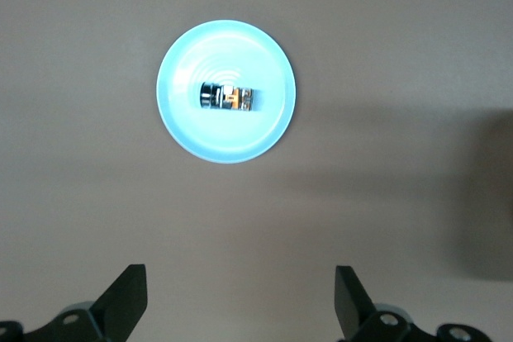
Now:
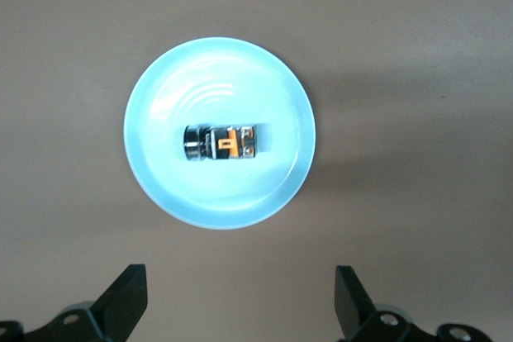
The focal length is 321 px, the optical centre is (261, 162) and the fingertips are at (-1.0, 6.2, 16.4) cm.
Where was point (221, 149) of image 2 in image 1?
[226, 102]
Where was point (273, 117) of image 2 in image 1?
[266, 86]
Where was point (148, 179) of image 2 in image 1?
[169, 118]
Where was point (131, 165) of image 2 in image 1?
[159, 105]
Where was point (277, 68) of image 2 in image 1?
[275, 51]
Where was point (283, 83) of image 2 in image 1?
[278, 62]
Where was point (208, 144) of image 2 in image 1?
[218, 96]
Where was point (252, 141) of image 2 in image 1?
[249, 99]
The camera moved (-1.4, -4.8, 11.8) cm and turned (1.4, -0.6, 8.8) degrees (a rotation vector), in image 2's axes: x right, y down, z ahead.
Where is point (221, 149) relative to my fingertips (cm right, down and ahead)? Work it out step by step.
Match in image 1: (226, 102)
Lens distortion: small
With the camera's turn undone = (226, 102) rotated by (-1.4, 0.6, -8.8) degrees = (221, 116)
Parallax in y = 116 - 149 = -33 px
Pixels from centre = 116 - 162 = -46 px
Depth = (focal length * move down - pixels from centre * move ahead) / parallax = (321 * (-4.8) - (-46) * 11.8) / (-33) = (-1540.8 - (-542.8)) / (-33) = -998 / (-33) = 30.2 cm
Right of the camera = (x - centre x) * depth / focal length = (221 - 261) * 30.2 / 321 = -3.8 cm
Down from the camera = (y - centre y) * depth / focal length = (149 - 162) * 30.2 / 321 = -1.2 cm
Offset = (right, down, depth) - fingertips = (-3.8, -1.2, 30.2) - (-1.0, 6.2, 16.4) = (-2.8, -7.4, 13.8) cm
Between the fingers? no
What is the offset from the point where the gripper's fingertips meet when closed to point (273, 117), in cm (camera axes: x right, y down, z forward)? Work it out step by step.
Match in image 1: (266, 86)
Lens distortion: small
With the camera's turn undone = (266, 86) rotated by (-1.4, 0.6, -8.8) degrees = (258, 94)
Parallax in y = 94 - 117 = -23 px
Pixels from centre = 94 - 162 = -68 px
Depth = (focal length * move down - pixels from centre * move ahead) / parallax = (321 * (-4.8) - (-68) * 11.8) / (-23) = (-1540.8 - (-802.4)) / (-23) = -738.4 / (-23) = 32.1 cm
Right of the camera = (x - centre x) * depth / focal length = (273 - 261) * 32.1 / 321 = 1.2 cm
Down from the camera = (y - centre y) * depth / focal length = (117 - 162) * 32.1 / 321 = -4.5 cm
Offset = (right, down, depth) - fingertips = (1.2, -4.5, 32.1) - (-1.0, 6.2, 16.4) = (2.2, -10.7, 15.7) cm
Between the fingers? no
